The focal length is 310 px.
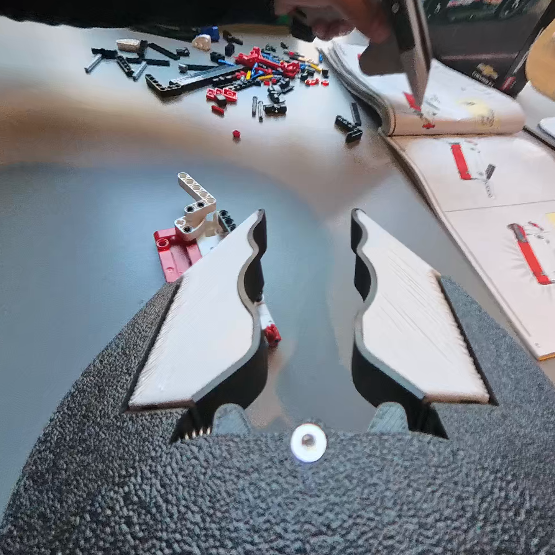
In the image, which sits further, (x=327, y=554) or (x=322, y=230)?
(x=322, y=230)

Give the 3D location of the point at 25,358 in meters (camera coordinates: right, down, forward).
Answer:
(-0.124, 0.038, 0.177)

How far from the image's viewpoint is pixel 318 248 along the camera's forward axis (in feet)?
0.76

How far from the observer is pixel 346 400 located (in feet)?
0.57

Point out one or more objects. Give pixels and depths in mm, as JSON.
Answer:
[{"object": "red-and-white lego assembly", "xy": [182, 243], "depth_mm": 219}, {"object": "grey table", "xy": [63, 314], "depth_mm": 191}]

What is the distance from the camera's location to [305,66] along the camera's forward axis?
15.41 inches

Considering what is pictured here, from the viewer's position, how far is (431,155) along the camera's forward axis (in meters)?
0.29

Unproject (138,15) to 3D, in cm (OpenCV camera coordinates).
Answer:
(-11.7, -22.6, 25.6)

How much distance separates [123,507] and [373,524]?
0.04 meters

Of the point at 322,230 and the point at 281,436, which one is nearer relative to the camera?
the point at 281,436

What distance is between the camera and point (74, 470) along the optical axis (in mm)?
59

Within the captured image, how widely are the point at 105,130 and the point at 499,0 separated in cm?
55.9

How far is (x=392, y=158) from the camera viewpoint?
11.95 inches

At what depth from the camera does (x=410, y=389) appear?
64 mm

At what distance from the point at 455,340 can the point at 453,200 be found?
0.815ft

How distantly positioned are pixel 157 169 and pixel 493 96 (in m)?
0.41

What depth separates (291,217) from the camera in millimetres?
246
